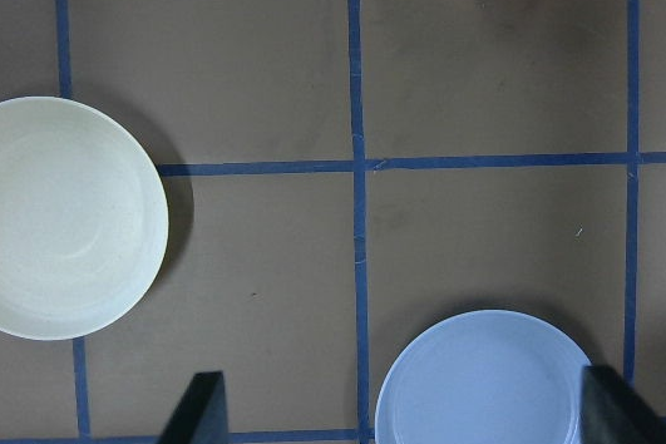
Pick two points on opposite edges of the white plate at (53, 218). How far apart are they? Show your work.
Real span ≈ 20.2 cm
Edges: (60, 98), (60, 339)
Apparent span = 339 - 98 = 241 px
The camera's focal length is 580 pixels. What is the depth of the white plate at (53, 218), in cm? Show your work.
Depth = focal length * real span / apparent span = 580 * 20.2 / 241 = 48.6 cm
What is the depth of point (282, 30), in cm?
49.1
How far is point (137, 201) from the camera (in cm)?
49.0
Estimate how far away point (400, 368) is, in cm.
50.9
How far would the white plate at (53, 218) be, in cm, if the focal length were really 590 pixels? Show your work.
Depth = focal length * real span / apparent span = 590 * 20.2 / 241 = 49.5 cm
